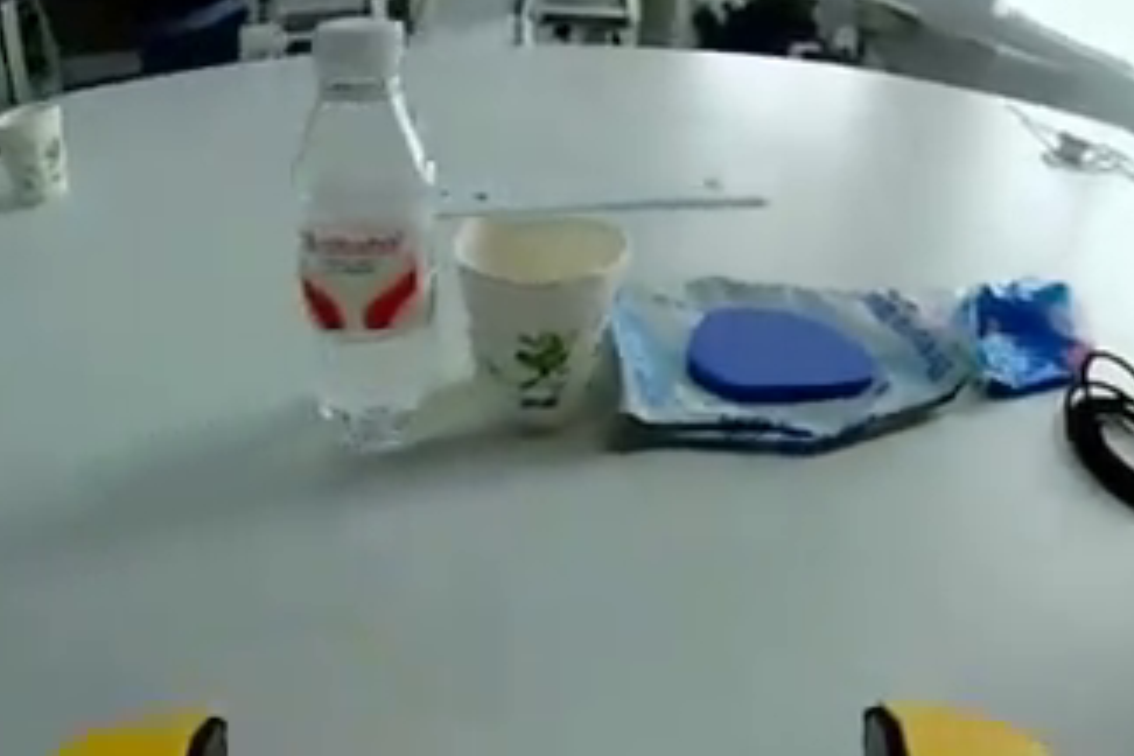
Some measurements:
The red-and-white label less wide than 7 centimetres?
Yes
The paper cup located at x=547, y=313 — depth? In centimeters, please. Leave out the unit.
29.2
